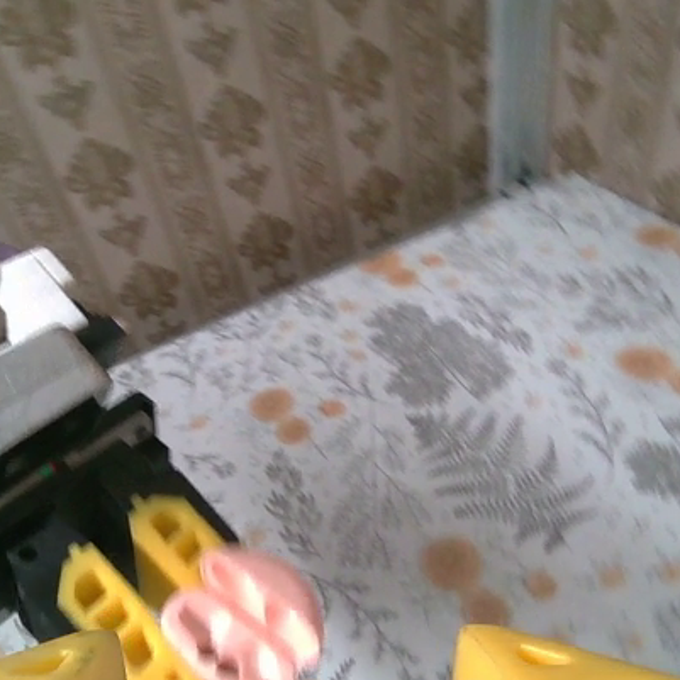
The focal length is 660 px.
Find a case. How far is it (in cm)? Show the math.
Pixel: (243, 645)
Edge pixels: (192, 589), (301, 673)
Size in the image = √((301 − 192)² + (673 − 589)²) = 138 px
True size ≈ 4.3 cm
Distance from the camera = focal length × true size ÷ size in the image = 660 × 4.3 ÷ 138 = 20.6 cm
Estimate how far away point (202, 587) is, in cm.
21.4
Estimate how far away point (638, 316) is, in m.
0.56
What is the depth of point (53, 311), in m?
0.20
